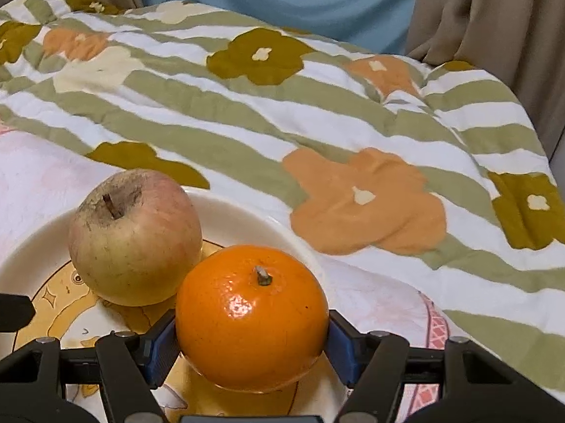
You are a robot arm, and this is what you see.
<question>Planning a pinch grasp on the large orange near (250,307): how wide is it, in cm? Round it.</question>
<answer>5 cm.</answer>
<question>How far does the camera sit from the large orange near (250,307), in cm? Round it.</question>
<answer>11 cm.</answer>
